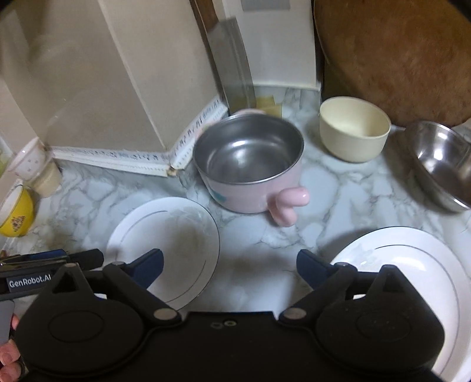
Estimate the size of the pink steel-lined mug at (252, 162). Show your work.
Physical span ~ 12.6 cm
Edge pixels: (195, 145), (300, 177)
Span in pixels = sqrt((300 - 195)**2 + (177 - 145)**2) = 110 px
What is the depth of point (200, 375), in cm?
3.5
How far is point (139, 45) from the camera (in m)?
0.165
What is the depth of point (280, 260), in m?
0.223
